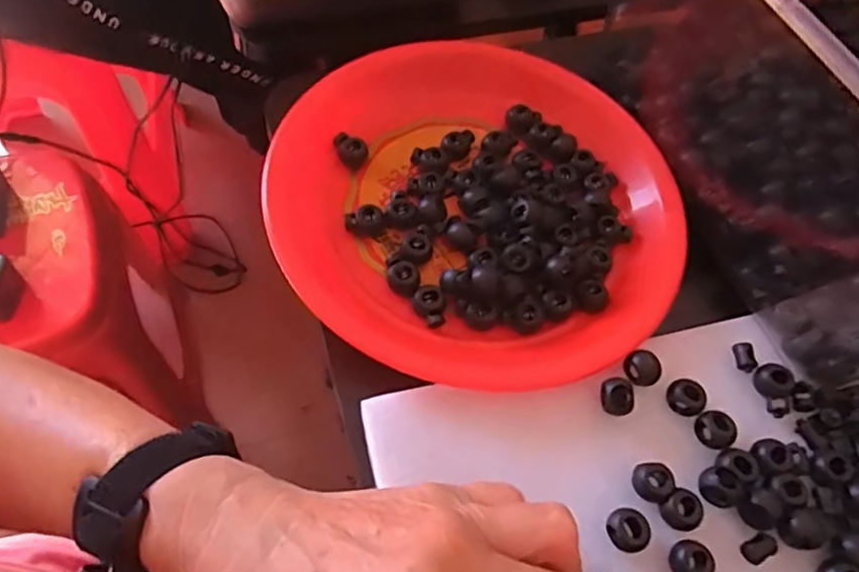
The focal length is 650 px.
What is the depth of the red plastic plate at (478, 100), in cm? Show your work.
Edges: (262, 219), (687, 219)
Real span ≈ 24.3 cm
Apparent span = 687 - 262 = 425 px
Distance from the camera = focal length · real span / apparent span = 650 · 24.3 / 425 = 37.2 cm
